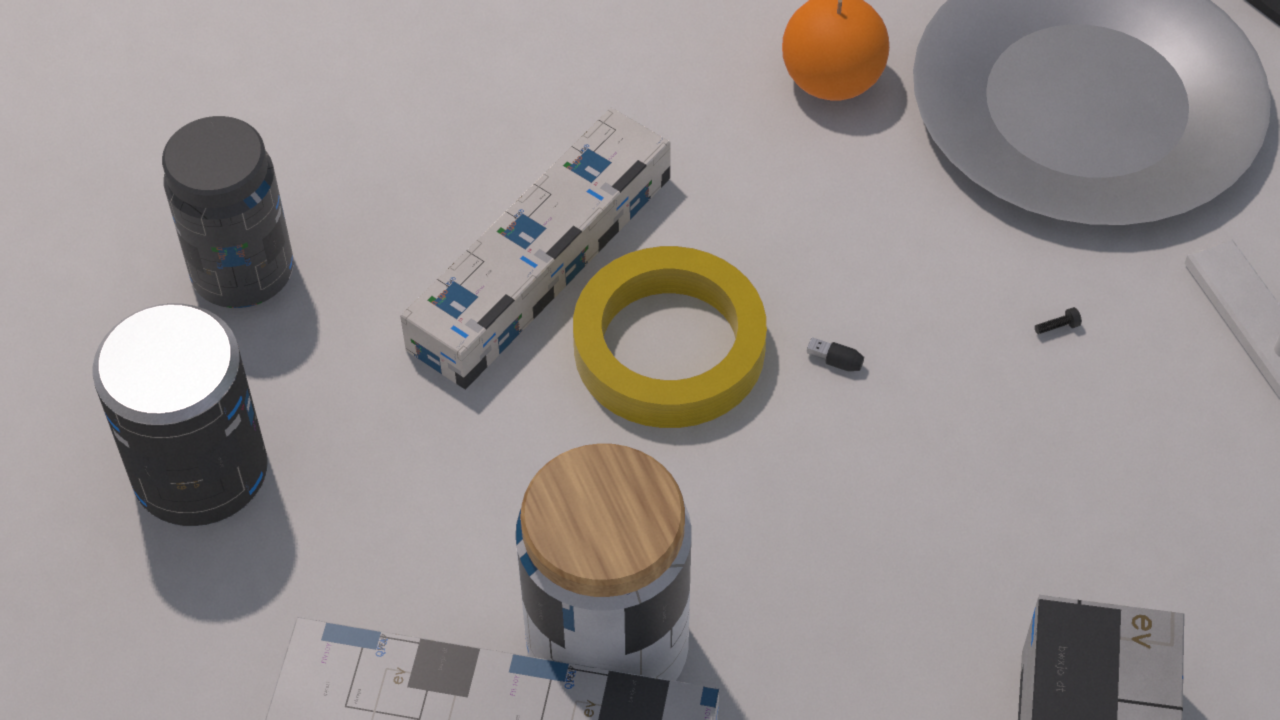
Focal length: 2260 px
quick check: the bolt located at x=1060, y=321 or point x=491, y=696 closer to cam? Point x=491, y=696
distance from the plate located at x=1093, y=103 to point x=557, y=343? ~0.37 metres
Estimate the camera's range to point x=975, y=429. ~1.25 metres
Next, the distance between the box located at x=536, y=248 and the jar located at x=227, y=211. ~0.17 metres
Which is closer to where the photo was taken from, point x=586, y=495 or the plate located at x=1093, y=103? Point x=586, y=495
